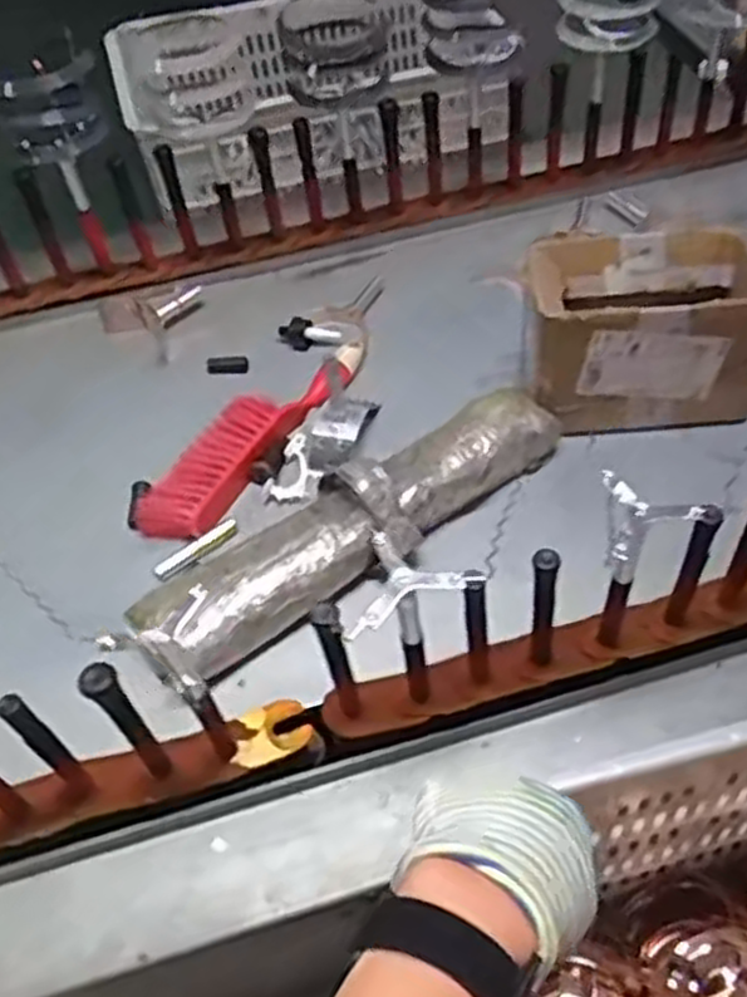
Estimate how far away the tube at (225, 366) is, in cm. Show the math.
Edge pixels: (206, 365), (249, 364)
True size: about 4.6 cm
Size in pixels = sqrt((249 - 206)^2 + (365 - 364)^2) = 43 px
Focal length: about 940 px
Depth = focal length * true size / size in pixels = 940 * 4.6 / 43 = 100.6 cm
